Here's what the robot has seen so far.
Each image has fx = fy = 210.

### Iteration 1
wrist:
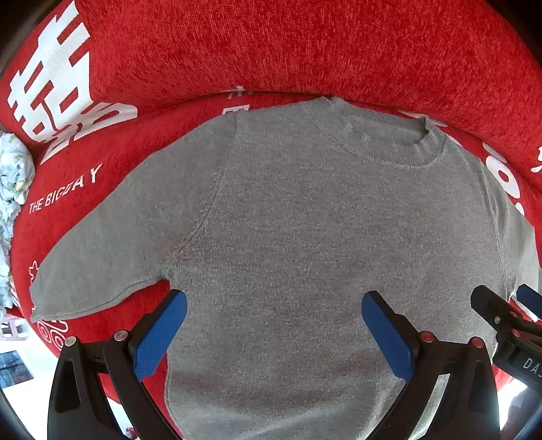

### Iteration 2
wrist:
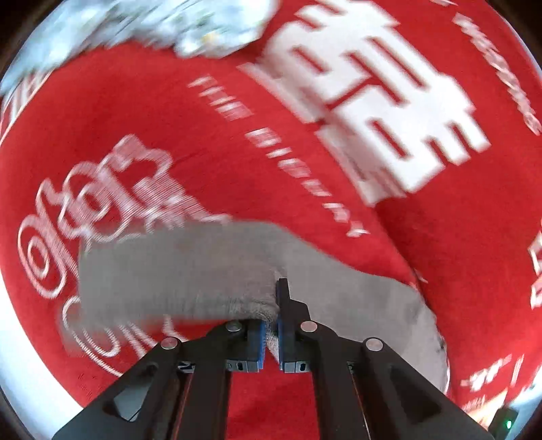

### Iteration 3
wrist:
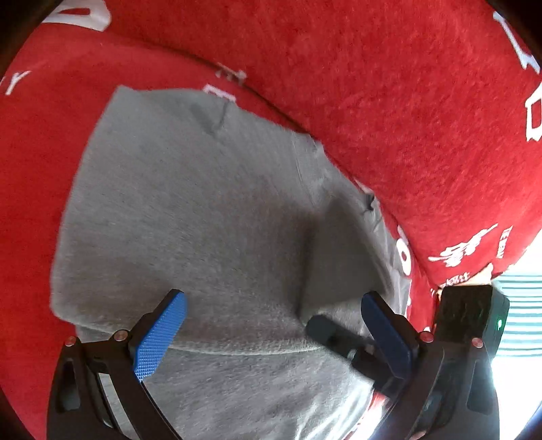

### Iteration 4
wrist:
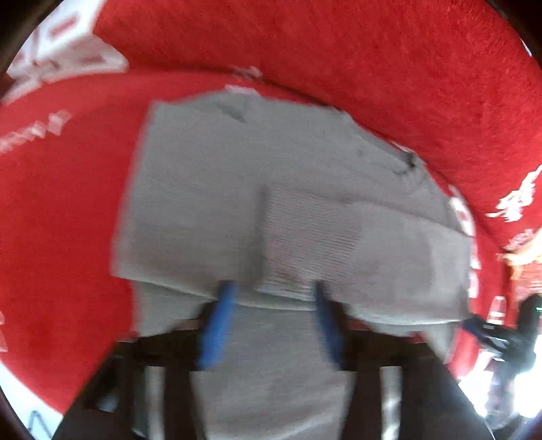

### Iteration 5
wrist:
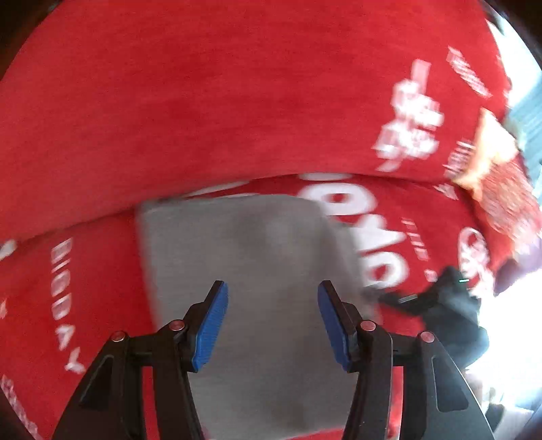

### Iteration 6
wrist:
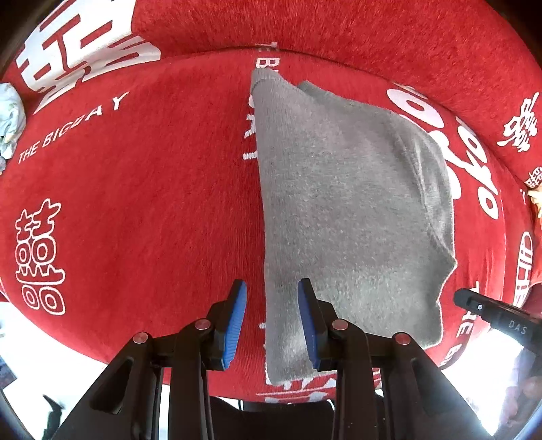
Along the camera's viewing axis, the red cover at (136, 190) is 17.6 centimeters out.
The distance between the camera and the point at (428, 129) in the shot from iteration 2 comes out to 21.0 centimeters.
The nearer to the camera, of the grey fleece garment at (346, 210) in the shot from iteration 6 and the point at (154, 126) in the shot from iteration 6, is the grey fleece garment at (346, 210) in the shot from iteration 6.
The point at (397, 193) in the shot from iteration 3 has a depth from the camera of 26.0 centimeters.
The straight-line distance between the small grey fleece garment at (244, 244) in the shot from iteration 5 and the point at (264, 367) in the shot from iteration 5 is 14.2 centimeters.
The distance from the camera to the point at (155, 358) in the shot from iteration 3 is 6.5 centimeters.
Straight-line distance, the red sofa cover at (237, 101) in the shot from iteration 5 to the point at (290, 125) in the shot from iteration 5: 6.3 centimeters.
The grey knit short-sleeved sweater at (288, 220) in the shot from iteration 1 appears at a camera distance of 15.8 centimeters.
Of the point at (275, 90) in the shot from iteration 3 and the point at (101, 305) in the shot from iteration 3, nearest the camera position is the point at (101, 305) in the shot from iteration 3.
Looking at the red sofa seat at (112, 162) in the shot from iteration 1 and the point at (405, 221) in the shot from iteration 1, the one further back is the red sofa seat at (112, 162) in the shot from iteration 1.
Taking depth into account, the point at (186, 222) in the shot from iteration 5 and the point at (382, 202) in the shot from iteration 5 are 33.6 centimeters apart.
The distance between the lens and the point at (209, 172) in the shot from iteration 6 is 18.4 centimeters.
